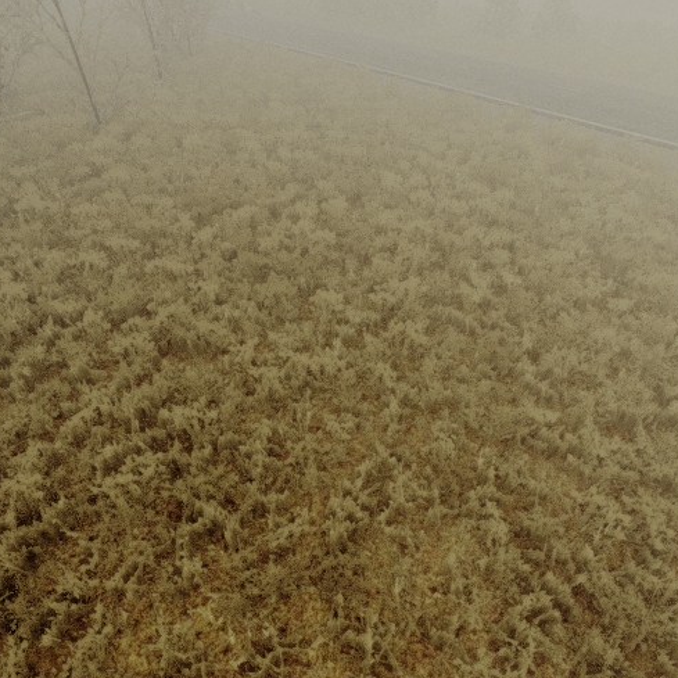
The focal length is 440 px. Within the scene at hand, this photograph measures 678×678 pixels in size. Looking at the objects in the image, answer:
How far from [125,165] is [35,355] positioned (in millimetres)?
6653

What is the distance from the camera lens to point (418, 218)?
9256 millimetres

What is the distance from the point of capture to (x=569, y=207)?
1064 centimetres

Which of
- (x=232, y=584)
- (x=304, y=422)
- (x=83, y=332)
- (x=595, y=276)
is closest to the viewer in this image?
(x=232, y=584)

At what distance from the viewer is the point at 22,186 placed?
9.71m

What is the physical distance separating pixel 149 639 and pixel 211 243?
6.88m

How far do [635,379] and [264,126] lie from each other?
1230 cm

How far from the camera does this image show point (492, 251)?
8552mm

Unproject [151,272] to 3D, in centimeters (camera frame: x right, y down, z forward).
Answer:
(-352, -128, 830)

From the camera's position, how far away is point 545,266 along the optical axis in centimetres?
841

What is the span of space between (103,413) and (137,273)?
10.8 ft

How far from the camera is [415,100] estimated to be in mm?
16898

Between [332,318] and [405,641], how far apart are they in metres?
4.45

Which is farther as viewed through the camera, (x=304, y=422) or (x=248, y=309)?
(x=248, y=309)

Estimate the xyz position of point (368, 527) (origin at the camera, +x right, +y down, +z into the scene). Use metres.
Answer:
(0.32, 2.02, 4.96)

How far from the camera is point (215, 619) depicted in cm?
431

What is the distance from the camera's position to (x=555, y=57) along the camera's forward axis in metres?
23.8

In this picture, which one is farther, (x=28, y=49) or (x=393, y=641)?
(x=28, y=49)

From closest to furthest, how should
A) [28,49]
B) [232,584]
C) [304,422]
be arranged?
[232,584] < [304,422] < [28,49]

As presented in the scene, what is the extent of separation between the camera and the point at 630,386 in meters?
5.80

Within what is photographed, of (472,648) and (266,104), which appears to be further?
(266,104)

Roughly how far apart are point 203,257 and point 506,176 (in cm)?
784
